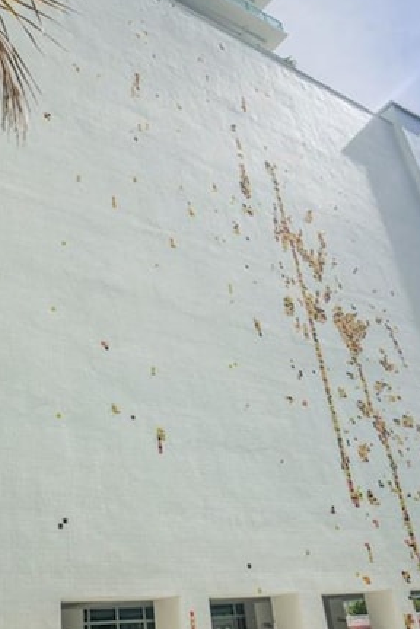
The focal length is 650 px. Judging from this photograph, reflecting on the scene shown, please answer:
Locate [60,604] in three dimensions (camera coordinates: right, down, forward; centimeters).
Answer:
(-201, 378, 870)

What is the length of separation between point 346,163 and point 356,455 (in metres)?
9.04

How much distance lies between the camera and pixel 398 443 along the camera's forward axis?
1542 centimetres

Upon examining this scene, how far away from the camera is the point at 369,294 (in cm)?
1724

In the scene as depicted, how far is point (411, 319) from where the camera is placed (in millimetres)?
18136

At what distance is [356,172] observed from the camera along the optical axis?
19.6 metres

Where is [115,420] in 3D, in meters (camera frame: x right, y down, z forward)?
(-1.52, 1.62, 10.25)

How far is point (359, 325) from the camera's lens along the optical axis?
16.3 m

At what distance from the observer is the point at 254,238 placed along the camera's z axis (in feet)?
48.2

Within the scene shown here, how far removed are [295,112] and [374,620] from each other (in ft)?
41.2

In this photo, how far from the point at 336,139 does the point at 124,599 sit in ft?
47.7

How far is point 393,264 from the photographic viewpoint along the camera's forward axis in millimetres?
18766

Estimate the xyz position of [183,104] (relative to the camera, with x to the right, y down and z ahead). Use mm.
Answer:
(-650, -4971, 14758)

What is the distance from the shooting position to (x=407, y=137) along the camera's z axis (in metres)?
22.0

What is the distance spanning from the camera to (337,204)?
59.3ft
